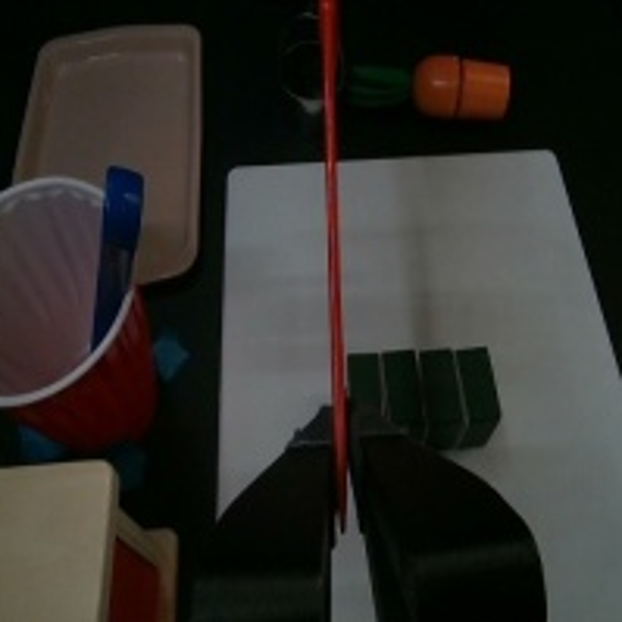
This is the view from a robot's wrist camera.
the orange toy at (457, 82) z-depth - 15 inches
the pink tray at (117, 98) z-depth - 18 inches
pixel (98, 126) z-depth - 18 inches
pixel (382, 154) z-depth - 16 inches
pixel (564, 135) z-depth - 16 inches
